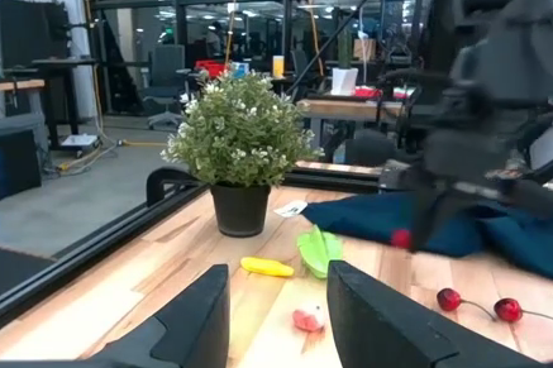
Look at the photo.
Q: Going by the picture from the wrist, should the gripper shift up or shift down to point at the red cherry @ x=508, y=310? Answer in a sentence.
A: In the camera picture, the jaws need to travel toward the red cherry @ x=508, y=310 by going down.
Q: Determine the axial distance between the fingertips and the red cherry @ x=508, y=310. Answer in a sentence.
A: In the gripper's forward direction, the gap from the tips to the red cherry @ x=508, y=310 measures 23.3 centimeters.
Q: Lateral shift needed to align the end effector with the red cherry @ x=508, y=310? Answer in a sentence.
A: Measured left/right from the fingertips, the red cherry @ x=508, y=310 sits 24.4 centimeters to the right.
